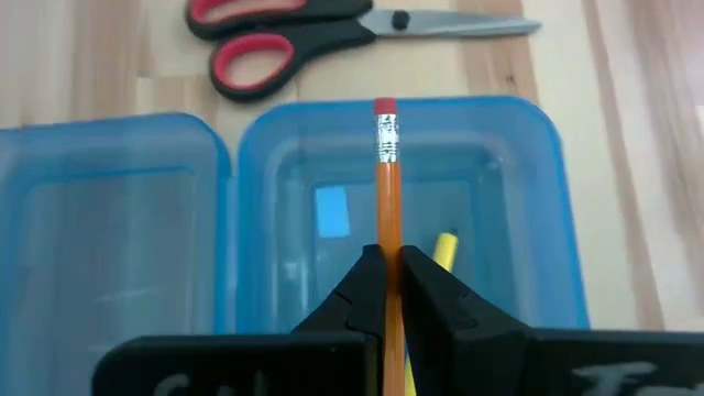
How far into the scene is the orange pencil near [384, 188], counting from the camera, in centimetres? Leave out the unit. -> 10.2
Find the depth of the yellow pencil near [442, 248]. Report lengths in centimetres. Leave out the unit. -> 17.2
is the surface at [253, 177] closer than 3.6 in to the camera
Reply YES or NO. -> NO
